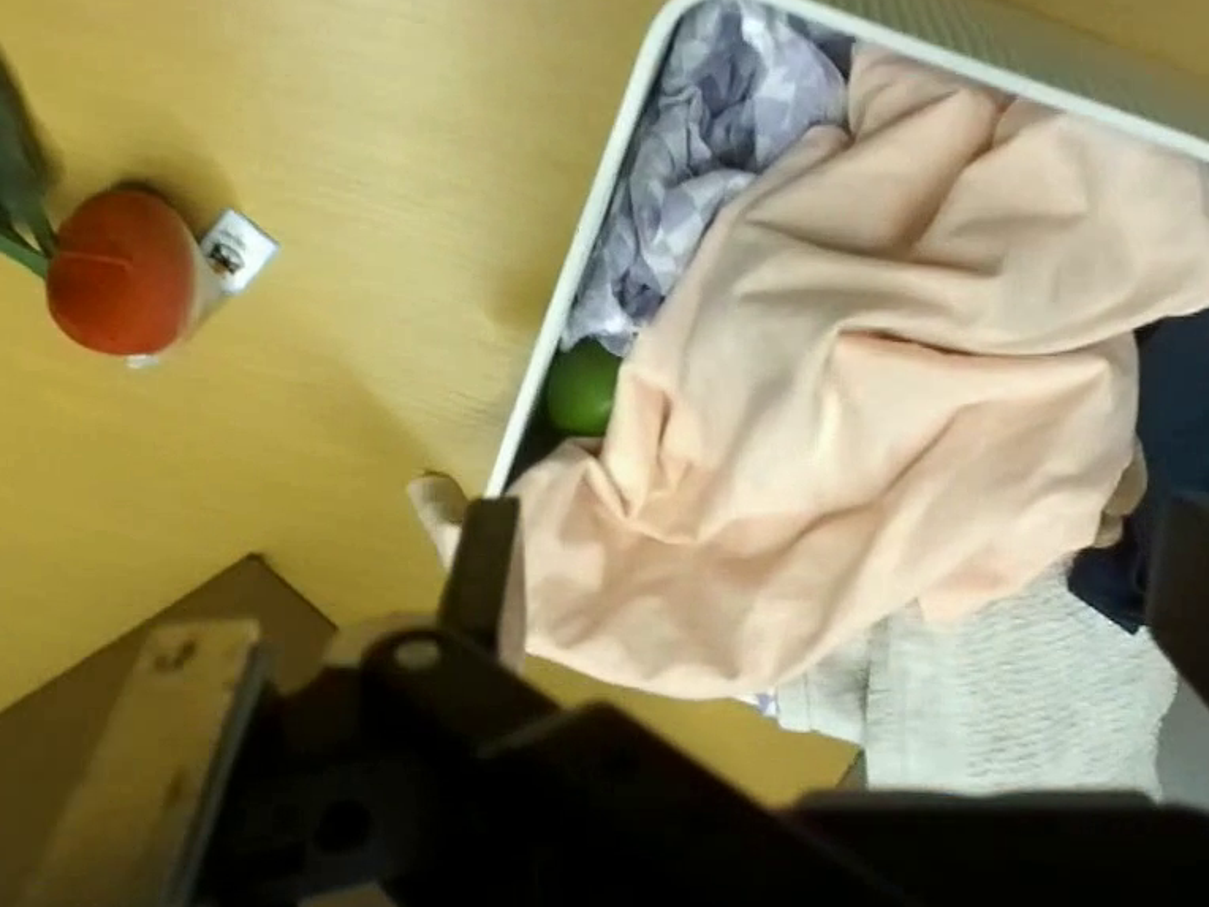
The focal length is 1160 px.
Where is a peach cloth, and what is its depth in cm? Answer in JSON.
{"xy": [893, 402], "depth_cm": 46.4}
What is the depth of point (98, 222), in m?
0.539
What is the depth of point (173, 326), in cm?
56.1
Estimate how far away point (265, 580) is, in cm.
70.7
